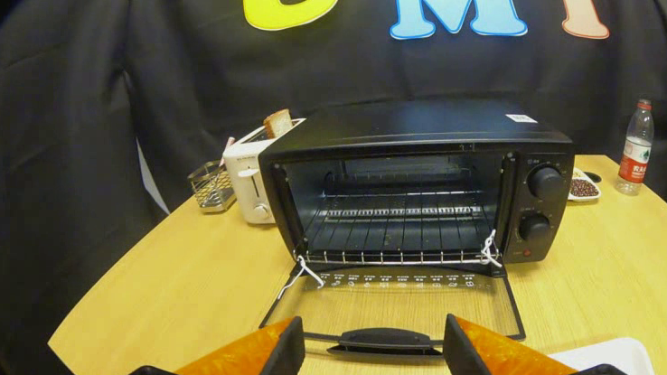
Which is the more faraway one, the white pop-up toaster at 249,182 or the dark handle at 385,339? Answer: white pop-up toaster
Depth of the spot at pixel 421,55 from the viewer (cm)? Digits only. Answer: 64.4
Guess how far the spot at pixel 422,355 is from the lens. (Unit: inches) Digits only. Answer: 8.8
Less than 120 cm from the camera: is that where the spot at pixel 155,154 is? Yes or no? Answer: yes
